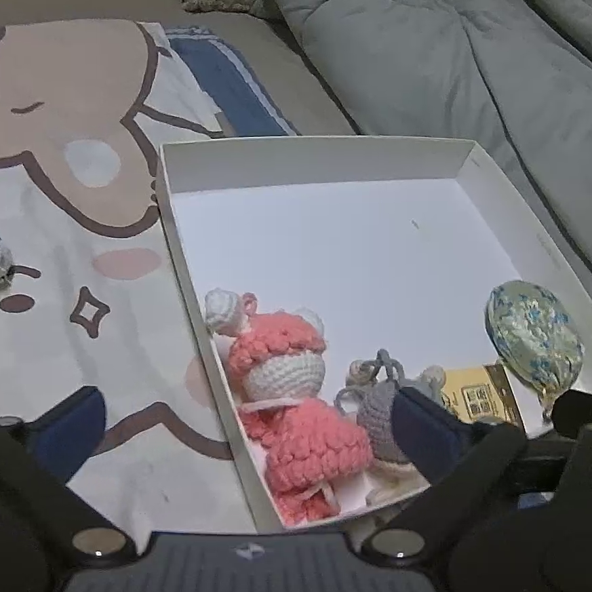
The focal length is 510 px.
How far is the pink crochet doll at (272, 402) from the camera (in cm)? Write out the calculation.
Actual span ≈ 4.9 cm
Opposite edges: (239, 416), (322, 383)
Apparent span = sqrt((322 - 239)^2 + (416 - 383)^2) = 89 px
Distance from the camera = focal length * actual span / apparent span = 510 * 4.9 / 89 = 28.1 cm
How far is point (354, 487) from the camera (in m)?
0.267
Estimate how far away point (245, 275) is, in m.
0.353
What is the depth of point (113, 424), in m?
0.268
